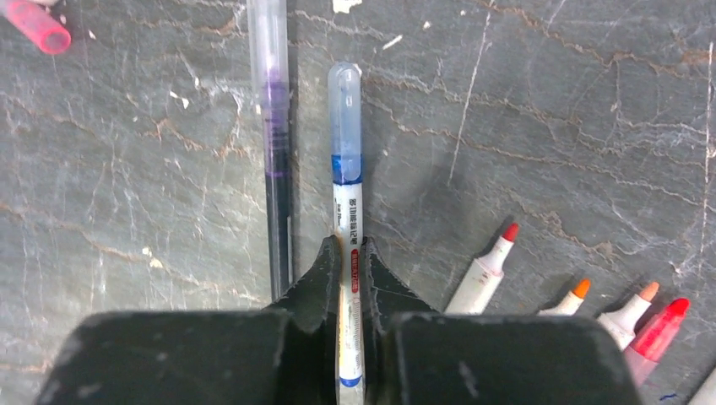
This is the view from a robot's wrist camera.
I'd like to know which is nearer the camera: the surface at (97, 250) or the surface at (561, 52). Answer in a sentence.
Between the surface at (97, 250) and the surface at (561, 52), the one closer to the camera is the surface at (561, 52).
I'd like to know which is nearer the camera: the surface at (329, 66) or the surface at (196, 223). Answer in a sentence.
Between the surface at (329, 66) and the surface at (196, 223), the one closer to the camera is the surface at (329, 66).
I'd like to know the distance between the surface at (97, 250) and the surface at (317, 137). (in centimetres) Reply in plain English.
Straight-line distance, the surface at (97, 250) to the surface at (317, 137): 12.6 cm.
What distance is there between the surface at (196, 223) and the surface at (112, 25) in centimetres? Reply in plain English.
Straight-line distance, the surface at (196, 223) to the surface at (112, 25): 8.7 cm.
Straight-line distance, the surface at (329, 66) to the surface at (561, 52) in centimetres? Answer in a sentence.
distance from the surface at (329, 66) to the surface at (561, 52) is roughly 8.2 cm
